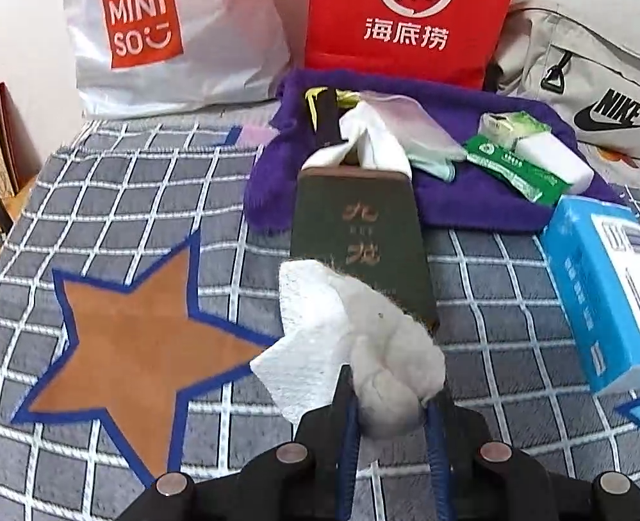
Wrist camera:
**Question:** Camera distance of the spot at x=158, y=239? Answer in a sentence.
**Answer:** The estimated depth of the spot at x=158, y=239 from the camera is 29.2 centimeters.

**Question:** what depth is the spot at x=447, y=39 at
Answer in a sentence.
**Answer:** Along the camera's viewing axis, the spot at x=447, y=39 is 38.6 centimeters out.

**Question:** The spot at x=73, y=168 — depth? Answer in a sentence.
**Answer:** In camera coordinates, the spot at x=73, y=168 has a depth of 33.7 centimeters.

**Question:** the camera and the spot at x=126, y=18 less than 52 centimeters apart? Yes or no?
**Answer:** Yes.

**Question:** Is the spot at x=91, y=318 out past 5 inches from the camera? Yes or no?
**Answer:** Yes.

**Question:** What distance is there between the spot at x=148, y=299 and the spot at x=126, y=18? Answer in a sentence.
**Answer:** A straight line from the spot at x=148, y=299 to the spot at x=126, y=18 would be 26.2 centimeters long.

